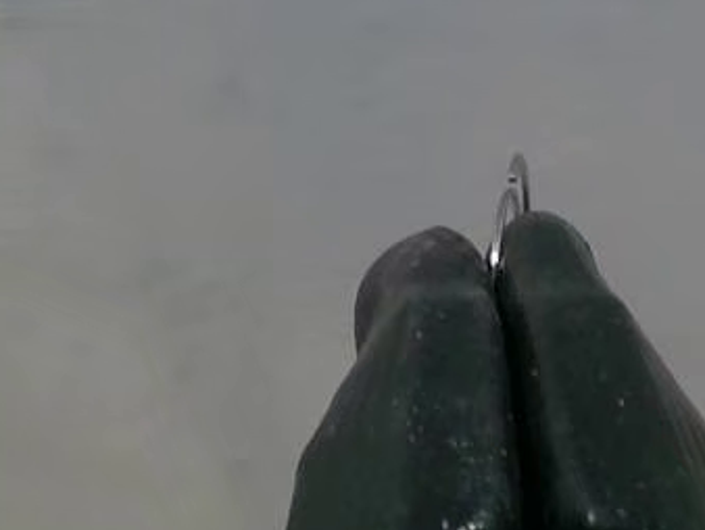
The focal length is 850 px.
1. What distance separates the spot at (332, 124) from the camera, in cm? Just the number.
45.3
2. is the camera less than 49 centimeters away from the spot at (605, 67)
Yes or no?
Yes.
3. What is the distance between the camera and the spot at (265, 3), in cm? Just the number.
43.0
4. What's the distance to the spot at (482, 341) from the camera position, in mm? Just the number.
70
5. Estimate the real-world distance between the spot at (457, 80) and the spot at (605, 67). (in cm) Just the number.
7.2
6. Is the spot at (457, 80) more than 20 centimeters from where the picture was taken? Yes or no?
Yes.
